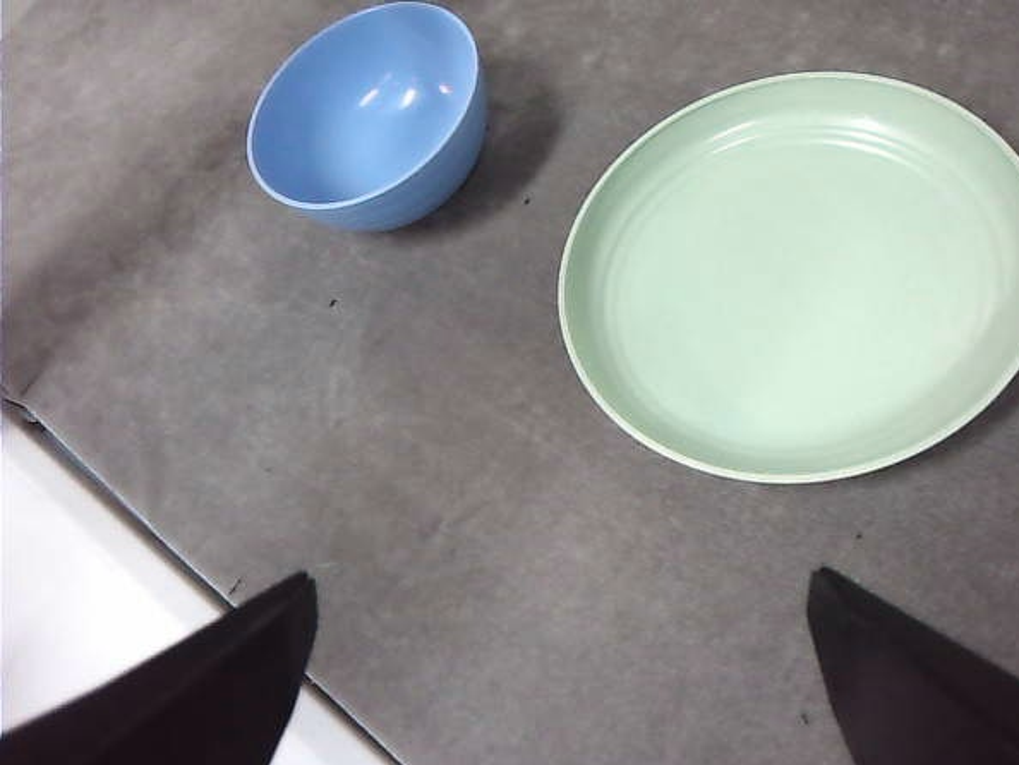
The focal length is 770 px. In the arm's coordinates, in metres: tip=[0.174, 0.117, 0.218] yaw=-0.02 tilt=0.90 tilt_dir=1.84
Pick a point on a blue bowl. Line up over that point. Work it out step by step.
Blue bowl: at (367, 120)
Going straight down, the gripper lands at: (740, 719)
Offset right in the image ≈ -0.181 m
Offset up in the image ≈ 0.334 m
Image right, in the arm's axes = (cos(yaw), sin(yaw)) = (cos(-0.02), sin(-0.02)) = (1.000, -0.020)
Image up, in the arm's axes = (-sin(yaw), cos(yaw)) = (0.020, 1.000)
Move = offset right × image right + offset up × image up = -0.181 × (1.000, -0.020) + 0.334 × (0.020, 1.000) = (-0.174, 0.338) m
Goal = tip + move = (0.174, 0.117) + (-0.174, 0.338) = (0.000, 0.455) m
Length of the move = √((-0.174)² + 0.338²) = 0.380 m
Already lined up (within 0.02 m)? 0.380 ≥ 0.02, so no
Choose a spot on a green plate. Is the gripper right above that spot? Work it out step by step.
Green plate: at (807, 273)
Going straight down, the gripper lands at: (740, 719)
Offset right in the image ≈ 0.049 m
Offset up in the image ≈ 0.183 m
Image right, in the arm's axes = (cos(yaw), sin(yaw)) = (cos(-0.02), sin(-0.02)) = (1.000, -0.020)
Image up, in the arm's axes = (-sin(yaw), cos(yaw)) = (0.020, 1.000)
Move = offset right × image right + offset up × image up = 0.049 × (1.000, -0.020) + 0.183 × (0.020, 1.000) = (0.053, 0.182) m
Goal = tip + move = (0.174, 0.117) + (0.053, 0.182) = (0.227, 0.299) m
Length of the move = √(0.053² + 0.182²) = 0.190 m
Lined up (within 0.02 m)? 0.190 ≥ 0.02, so no
